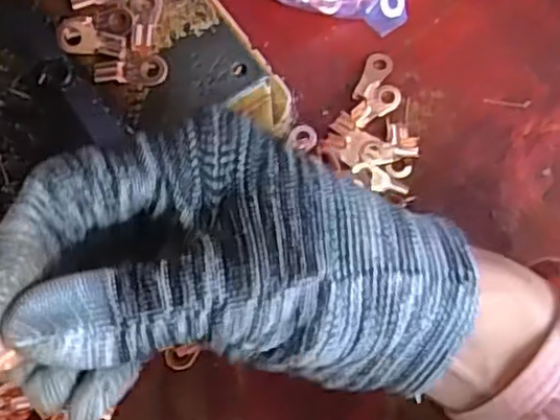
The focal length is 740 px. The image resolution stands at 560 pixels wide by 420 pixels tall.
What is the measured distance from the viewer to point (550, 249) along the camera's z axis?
31.1cm

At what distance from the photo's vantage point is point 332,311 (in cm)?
17.8

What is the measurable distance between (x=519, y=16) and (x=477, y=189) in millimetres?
87

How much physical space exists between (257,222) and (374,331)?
40 mm

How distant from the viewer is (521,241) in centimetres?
31.3

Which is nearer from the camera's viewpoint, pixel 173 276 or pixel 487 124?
pixel 173 276

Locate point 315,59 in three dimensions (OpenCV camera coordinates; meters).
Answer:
(0.016, -0.069, 0.339)

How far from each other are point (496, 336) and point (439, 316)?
25mm

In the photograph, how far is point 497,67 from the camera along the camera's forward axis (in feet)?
1.10

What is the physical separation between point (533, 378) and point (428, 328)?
0.04 metres

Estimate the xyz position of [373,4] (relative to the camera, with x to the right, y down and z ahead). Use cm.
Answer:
(4.2, -9.3, 33.9)

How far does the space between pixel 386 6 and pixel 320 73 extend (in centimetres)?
4.3

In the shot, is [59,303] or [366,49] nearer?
[59,303]

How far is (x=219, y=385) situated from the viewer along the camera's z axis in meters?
0.30

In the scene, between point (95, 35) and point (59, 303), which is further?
point (95, 35)

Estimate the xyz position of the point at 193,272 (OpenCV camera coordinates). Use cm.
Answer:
(-2.0, 1.5, 17.4)

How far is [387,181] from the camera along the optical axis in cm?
31.5

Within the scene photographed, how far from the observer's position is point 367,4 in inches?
13.29

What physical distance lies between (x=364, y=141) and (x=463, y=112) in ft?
0.15

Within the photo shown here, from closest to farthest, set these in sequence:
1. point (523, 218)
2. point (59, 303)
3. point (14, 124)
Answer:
point (59, 303) < point (14, 124) < point (523, 218)

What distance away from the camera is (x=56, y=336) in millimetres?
168

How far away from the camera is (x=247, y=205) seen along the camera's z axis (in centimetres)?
18.3

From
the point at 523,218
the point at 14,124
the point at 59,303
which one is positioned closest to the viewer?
the point at 59,303
